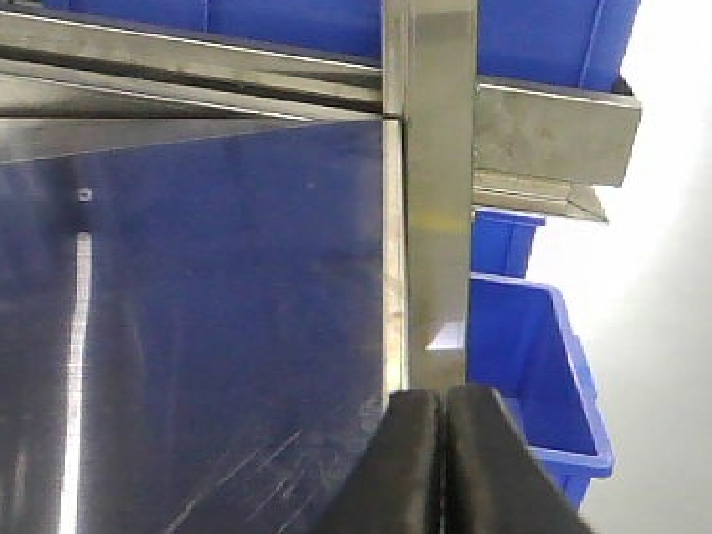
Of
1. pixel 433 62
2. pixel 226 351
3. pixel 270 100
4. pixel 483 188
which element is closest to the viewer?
pixel 226 351

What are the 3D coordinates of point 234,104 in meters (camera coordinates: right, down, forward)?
(-0.086, -0.116, 0.682)

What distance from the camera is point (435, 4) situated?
2.006 ft

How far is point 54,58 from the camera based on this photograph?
69.9 centimetres

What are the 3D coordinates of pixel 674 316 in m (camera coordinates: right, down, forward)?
(0.636, 0.101, 1.857)

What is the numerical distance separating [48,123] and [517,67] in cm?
34.6

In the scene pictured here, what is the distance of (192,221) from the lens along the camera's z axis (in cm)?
52.3

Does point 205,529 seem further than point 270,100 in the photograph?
No

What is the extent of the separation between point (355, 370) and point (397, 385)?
0.070ft

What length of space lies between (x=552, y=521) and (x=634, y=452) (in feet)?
5.008

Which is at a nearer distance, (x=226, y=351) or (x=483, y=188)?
(x=226, y=351)

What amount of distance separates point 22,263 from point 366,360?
0.618 feet

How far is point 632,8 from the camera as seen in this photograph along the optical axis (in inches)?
27.61

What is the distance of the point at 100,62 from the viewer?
69.9 cm

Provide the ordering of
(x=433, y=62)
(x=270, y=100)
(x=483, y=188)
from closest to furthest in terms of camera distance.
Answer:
(x=433, y=62), (x=270, y=100), (x=483, y=188)

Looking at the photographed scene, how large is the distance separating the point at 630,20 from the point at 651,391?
1.079 m

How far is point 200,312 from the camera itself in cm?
43.9

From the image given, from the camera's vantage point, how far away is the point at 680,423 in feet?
5.170

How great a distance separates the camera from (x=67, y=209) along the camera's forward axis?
540 mm

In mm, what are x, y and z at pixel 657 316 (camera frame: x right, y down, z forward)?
(601, 101, 1858)

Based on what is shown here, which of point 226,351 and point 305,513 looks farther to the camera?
point 226,351

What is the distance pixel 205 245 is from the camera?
498 millimetres
